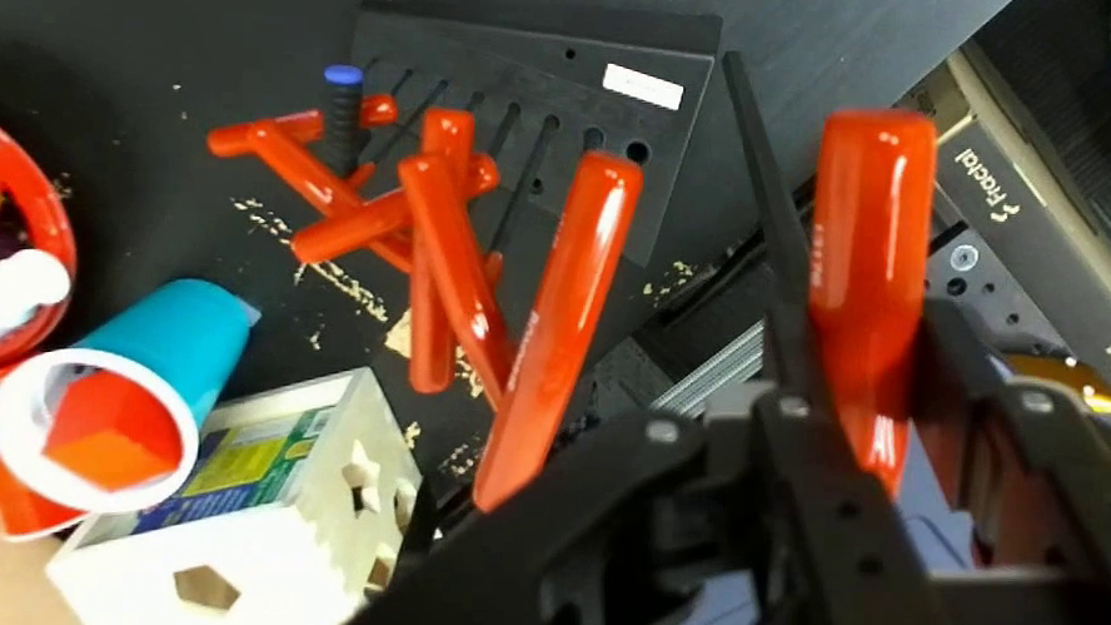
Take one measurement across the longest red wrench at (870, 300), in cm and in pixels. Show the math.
Physical size ≈ 2.0 cm
Endpoints: (809, 295), (922, 305)
Size in pixels = sqrt((922 - 809)^2 + (305 - 295)^2) = 113 px
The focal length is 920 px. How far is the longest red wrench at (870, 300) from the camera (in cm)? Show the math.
Depth = focal length * physical size / size in pixels = 920 * 2.0 / 113 = 16.3 cm
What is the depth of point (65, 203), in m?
0.550
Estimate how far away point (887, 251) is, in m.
0.161
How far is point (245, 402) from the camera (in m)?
0.600
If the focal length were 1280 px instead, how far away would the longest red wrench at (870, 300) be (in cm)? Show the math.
Depth = focal length * physical size / size in pixels = 1280 * 2.0 / 113 = 22.7 cm
